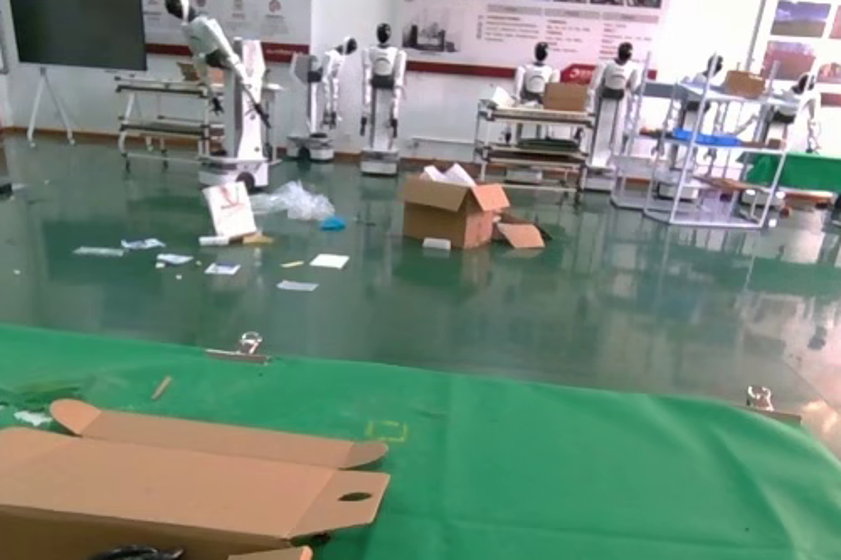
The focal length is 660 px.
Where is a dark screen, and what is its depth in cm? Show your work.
Position in the image: (76, 21)
Edges: (11, 19), (144, 26)
Apparent span = √((144 - 11)² + (26 - 19)²) = 133 px
Physical span ≈ 97.5 cm
Depth = focal length × physical span / apparent span = 660 × 97.5 / 133 = 483.8 cm
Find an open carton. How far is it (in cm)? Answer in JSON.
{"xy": [453, 214], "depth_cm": 372.0}
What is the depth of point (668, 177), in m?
4.583
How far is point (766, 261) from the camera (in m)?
3.803
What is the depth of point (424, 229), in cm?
382.0
